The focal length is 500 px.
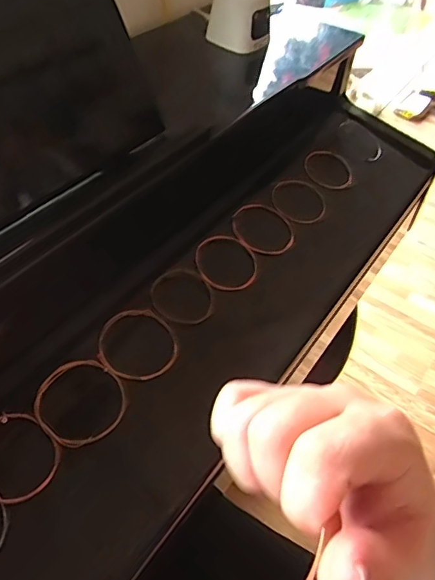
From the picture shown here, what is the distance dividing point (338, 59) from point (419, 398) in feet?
3.044

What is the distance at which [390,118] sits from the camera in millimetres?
1903

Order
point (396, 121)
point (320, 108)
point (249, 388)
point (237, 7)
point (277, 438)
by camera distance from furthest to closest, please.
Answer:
point (396, 121)
point (320, 108)
point (237, 7)
point (249, 388)
point (277, 438)

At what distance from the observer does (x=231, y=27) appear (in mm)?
619

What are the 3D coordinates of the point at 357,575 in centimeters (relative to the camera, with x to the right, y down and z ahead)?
(3.9, 7.9, 14.4)

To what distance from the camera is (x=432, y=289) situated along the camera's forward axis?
1.527 metres

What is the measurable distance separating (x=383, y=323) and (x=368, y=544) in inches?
54.05

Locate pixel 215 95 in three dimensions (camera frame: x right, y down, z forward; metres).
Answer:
(-0.003, -0.283, 0.718)

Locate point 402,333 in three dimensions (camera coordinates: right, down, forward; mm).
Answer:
(532, 124, 1449)

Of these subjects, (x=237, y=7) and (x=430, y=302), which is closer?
(x=237, y=7)

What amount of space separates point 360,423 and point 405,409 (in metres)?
1.244

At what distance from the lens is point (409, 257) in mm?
1568

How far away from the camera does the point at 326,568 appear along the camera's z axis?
0.153 meters

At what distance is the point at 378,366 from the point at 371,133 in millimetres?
817

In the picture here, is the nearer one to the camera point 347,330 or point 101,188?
point 101,188

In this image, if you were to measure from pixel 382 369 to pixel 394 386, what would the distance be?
0.053 meters

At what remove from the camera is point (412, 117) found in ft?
6.418

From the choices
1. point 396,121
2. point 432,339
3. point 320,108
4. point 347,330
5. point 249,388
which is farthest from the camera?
point 396,121

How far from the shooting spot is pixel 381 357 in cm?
139.0

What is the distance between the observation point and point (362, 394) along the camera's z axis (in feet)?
4.381

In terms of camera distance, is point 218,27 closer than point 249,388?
No

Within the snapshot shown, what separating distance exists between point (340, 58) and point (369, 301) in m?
0.892

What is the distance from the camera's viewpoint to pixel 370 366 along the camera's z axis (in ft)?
4.486
